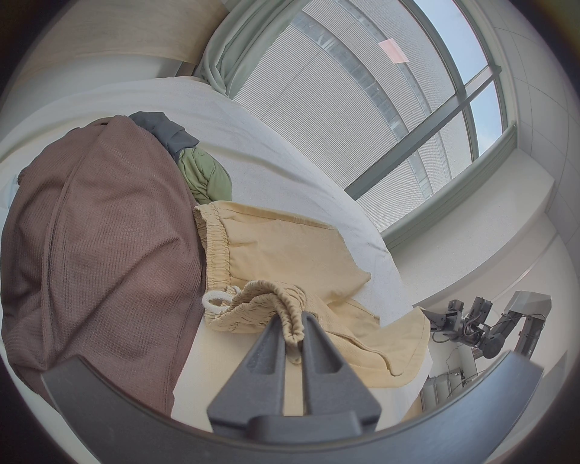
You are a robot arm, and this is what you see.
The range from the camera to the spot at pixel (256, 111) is 0.951 metres.
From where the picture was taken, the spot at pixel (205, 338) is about 0.141 metres away.
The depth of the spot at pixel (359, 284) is 0.383 metres.
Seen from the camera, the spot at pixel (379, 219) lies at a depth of 1.681 metres.
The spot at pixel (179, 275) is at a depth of 0.142 metres.
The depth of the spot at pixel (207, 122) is 0.401 metres.
